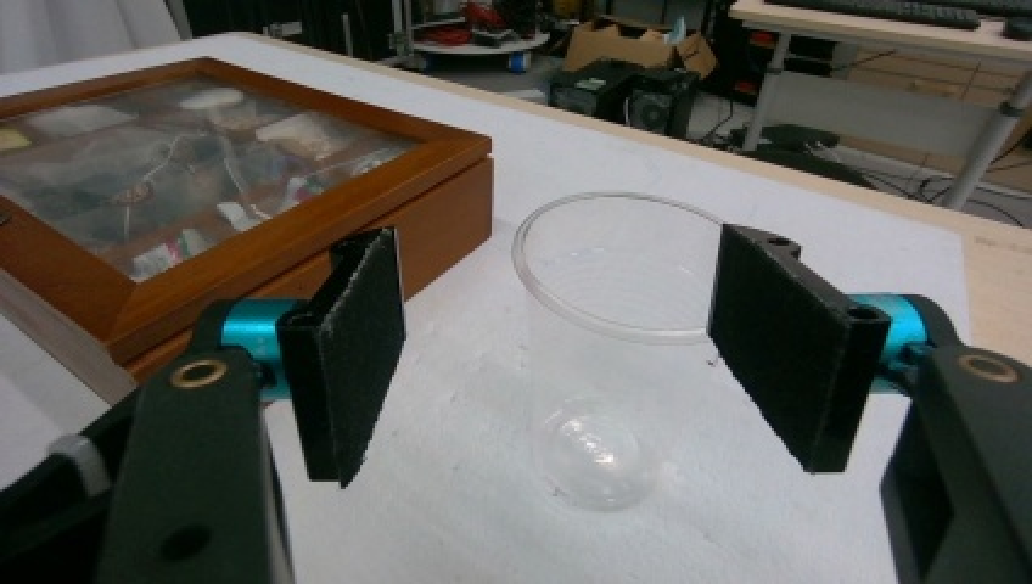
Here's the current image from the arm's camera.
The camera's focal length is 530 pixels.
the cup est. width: 4.5 cm
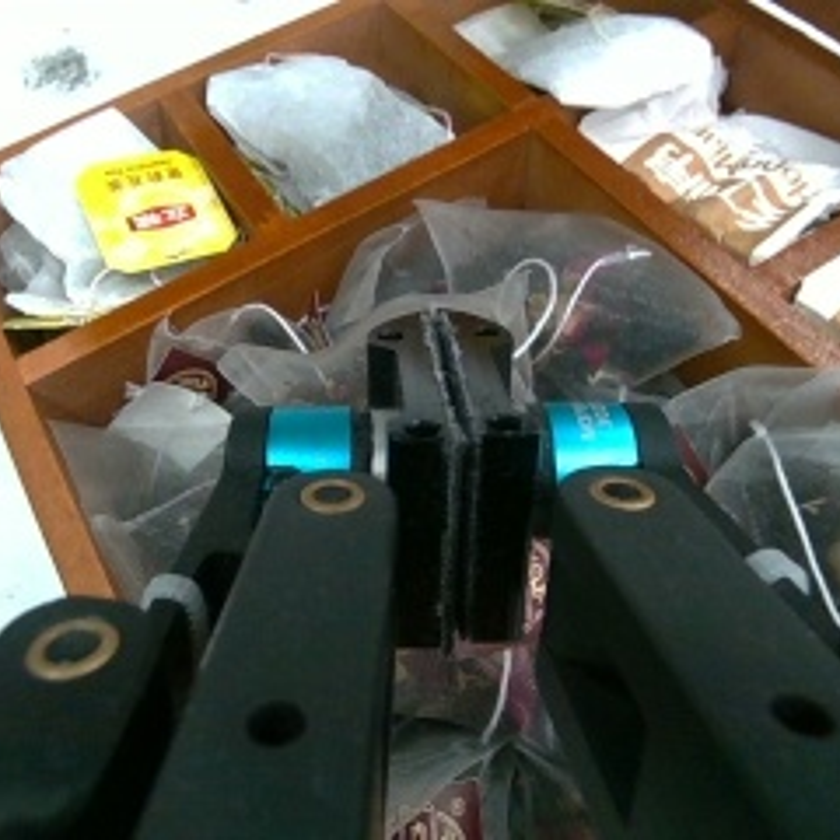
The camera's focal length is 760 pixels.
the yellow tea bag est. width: 2.8 cm
